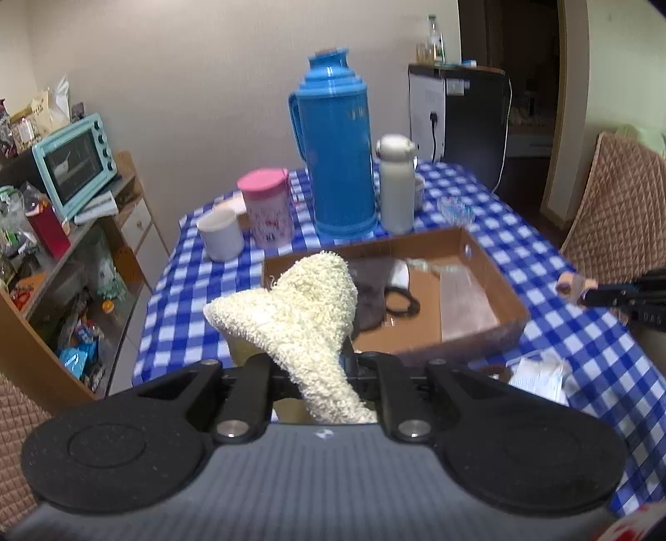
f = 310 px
Input: the depth at the surface at (518, 188)? Reply in plain English.
Output: 2280 mm or so.
Input: What's the camera's distance to the surface at (319, 383)? Reply in plain English.
Output: It's roughly 92 mm from the lens.
Input: Determine the additional camera distance of the surface at (381, 222) over the surface at (336, 74). Reply in plain English.
Output: Around 181 mm, I think.
